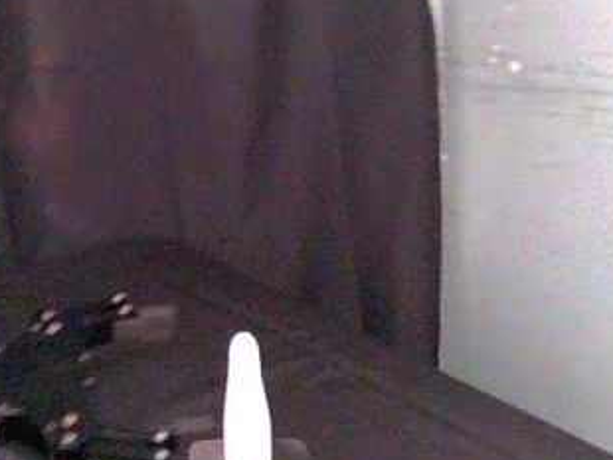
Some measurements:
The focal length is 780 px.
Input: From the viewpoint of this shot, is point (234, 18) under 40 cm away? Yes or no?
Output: No
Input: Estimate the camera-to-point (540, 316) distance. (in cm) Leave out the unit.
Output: 89.9
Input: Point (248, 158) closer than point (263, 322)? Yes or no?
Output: No
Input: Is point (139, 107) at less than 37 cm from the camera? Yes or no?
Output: No
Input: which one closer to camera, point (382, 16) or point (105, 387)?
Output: point (105, 387)
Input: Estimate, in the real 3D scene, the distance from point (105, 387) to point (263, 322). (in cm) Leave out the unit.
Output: 13.9
